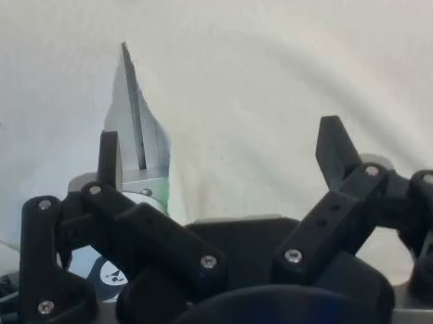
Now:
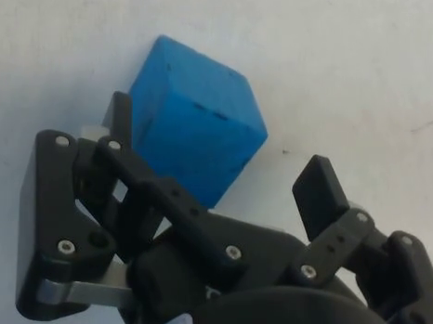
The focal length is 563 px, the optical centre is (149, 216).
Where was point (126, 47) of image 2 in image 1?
out of view
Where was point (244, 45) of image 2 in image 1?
out of view
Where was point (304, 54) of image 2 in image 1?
out of view
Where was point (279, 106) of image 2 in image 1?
out of view
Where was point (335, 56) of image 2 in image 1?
out of view
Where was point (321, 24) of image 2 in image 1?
out of view
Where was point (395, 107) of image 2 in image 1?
out of view
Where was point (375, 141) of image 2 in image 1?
out of view
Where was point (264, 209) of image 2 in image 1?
[195, 9]
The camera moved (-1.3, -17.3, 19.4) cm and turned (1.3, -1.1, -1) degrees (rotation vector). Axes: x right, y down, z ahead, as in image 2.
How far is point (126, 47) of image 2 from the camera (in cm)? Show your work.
In image 1: out of view, so can't triangulate
Estimated depth ≈ 26.1 cm
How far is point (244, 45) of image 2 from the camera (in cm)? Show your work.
In image 1: out of view, so can't triangulate
Estimated depth ≈ 26.4 cm
